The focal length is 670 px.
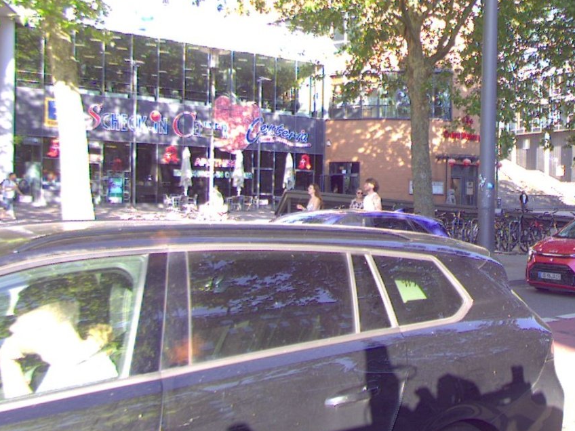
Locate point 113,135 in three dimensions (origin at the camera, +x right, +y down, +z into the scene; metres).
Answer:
(-9.60, -4.43, 41.01)

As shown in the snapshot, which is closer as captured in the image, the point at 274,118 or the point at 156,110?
the point at 156,110

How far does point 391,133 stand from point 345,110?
3.79 metres

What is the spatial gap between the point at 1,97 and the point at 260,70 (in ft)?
63.7

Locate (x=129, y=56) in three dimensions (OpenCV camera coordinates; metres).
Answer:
(-8.80, -8.79, 41.18)

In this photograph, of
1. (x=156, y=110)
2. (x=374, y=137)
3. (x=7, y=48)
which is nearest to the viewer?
(x=7, y=48)

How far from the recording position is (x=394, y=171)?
146 feet

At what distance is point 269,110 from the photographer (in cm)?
4534

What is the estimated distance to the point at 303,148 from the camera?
46.2 m

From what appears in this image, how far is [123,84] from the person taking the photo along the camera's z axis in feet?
140

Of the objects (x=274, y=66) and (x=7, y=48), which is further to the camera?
(x=274, y=66)

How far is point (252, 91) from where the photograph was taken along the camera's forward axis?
44539 mm

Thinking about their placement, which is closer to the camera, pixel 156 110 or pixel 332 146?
pixel 156 110

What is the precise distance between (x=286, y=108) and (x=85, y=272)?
44.1 meters

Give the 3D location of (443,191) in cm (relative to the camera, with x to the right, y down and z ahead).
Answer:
(1042, -156, 4400)

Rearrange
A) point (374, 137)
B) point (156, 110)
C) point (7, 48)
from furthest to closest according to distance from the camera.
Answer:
point (374, 137) > point (156, 110) > point (7, 48)

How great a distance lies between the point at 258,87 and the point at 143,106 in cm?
686

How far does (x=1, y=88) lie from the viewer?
3753 cm

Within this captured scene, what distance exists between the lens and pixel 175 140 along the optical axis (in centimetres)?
4253

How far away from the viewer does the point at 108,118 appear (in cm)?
4077

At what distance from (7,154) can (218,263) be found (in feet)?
125

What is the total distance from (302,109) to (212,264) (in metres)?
46.8

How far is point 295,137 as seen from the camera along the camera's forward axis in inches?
1808
